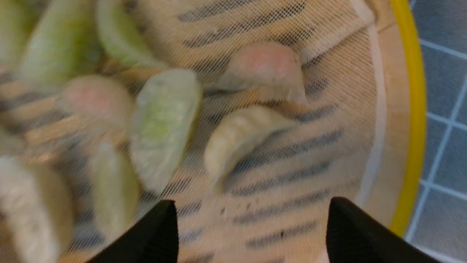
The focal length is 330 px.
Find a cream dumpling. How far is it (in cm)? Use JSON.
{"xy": [237, 136], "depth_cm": 16.4}
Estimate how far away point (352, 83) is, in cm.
16.4
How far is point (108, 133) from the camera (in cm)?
16.0
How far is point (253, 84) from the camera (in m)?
0.168
